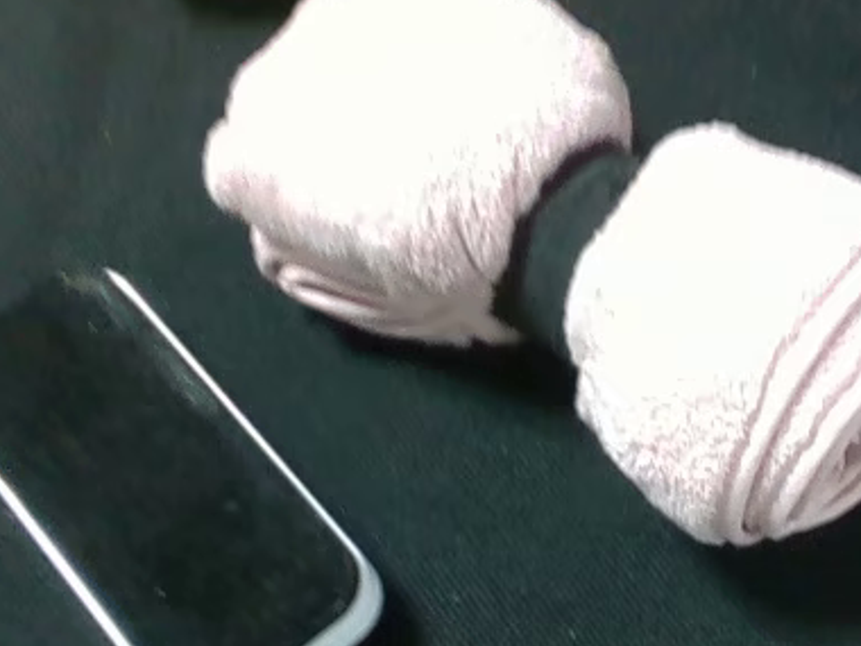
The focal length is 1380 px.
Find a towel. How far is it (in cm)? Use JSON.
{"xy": [755, 295], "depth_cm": 28.9}
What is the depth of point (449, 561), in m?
0.355
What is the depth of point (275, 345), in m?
0.382
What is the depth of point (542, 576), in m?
0.352
